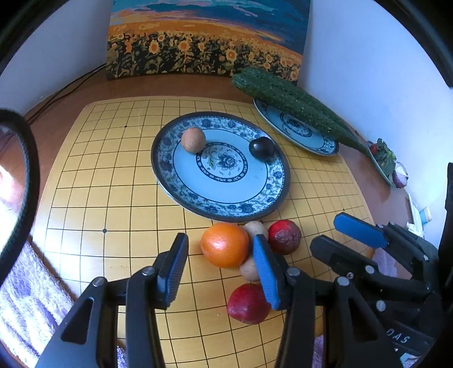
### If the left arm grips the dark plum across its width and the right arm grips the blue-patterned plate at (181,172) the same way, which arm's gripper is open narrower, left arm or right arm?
Left arm

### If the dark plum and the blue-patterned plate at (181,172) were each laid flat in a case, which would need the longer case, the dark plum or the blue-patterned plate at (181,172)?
The blue-patterned plate

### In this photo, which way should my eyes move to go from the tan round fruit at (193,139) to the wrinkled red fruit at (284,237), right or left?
Right

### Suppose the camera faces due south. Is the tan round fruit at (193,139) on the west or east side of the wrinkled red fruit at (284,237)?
East

